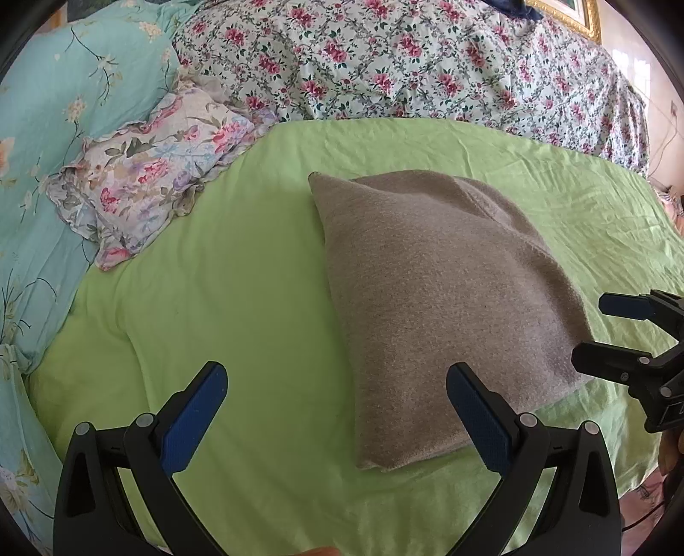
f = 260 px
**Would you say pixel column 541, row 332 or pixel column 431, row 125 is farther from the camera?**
pixel column 431, row 125

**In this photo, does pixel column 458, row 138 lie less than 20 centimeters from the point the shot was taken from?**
nope

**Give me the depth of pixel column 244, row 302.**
26.1 centimeters

